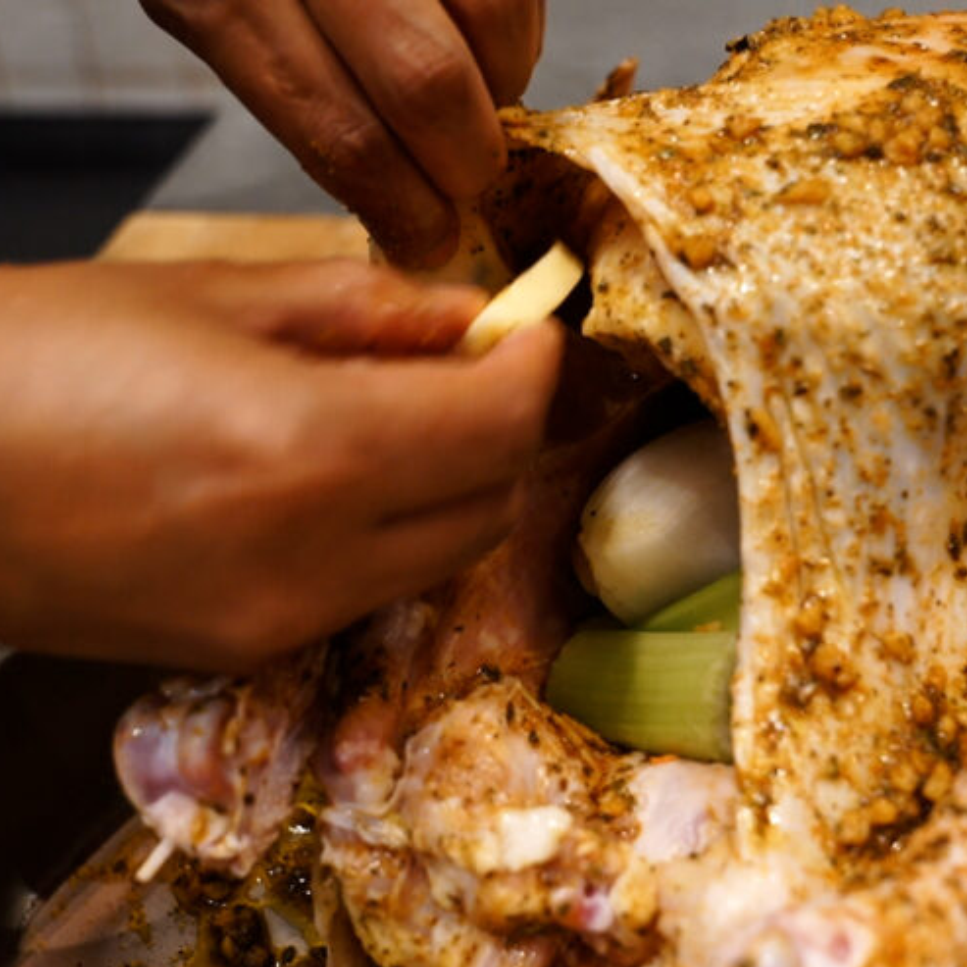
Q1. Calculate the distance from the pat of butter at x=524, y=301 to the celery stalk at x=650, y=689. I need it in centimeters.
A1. 7.3

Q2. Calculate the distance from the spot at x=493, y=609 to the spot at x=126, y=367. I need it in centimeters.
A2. 11.3

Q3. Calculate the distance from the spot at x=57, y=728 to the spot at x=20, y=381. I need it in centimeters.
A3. 16.2

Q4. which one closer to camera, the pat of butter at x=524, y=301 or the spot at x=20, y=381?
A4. spot at x=20, y=381

